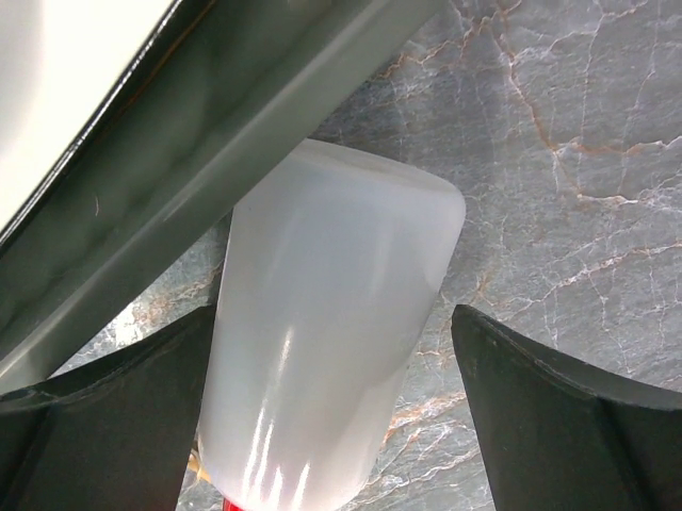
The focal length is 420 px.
**Question:** State the distance between the gripper fingertips and the bottle at <344, 236>. (Unit: inches) Round it. Say it as you would aloud.
**Answer:** Two inches

